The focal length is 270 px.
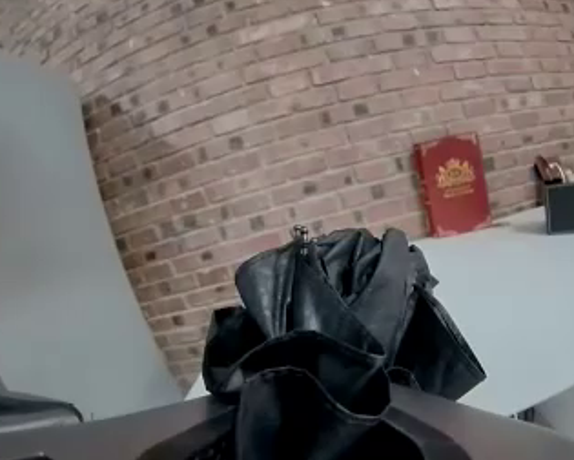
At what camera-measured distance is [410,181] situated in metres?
0.749

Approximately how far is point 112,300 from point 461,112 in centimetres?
114.5

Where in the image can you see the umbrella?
[327, 302]

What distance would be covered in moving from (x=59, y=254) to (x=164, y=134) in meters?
0.437

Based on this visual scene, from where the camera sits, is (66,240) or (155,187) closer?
(66,240)

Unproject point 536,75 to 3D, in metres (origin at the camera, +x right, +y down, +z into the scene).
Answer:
(0.822, -0.535, 0.648)

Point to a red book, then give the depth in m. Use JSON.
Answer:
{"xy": [452, 187], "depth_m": 0.679}

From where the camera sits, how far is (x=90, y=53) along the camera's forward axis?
748mm

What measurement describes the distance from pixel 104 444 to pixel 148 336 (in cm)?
90.1

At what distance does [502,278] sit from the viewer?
0.405 meters

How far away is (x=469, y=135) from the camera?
0.639 m

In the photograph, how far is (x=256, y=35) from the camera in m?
0.711

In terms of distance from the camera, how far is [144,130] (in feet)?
2.563

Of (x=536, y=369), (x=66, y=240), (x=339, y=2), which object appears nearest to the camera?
(x=536, y=369)

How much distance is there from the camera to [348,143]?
74.5 cm

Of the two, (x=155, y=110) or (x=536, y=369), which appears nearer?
(x=536, y=369)

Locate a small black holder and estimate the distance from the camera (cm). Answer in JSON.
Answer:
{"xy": [563, 205], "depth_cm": 44.0}

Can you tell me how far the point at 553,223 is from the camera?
0.469 m

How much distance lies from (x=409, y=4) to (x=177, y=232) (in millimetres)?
990

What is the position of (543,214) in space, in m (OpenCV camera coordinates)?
(0.748, -0.052, 0.615)
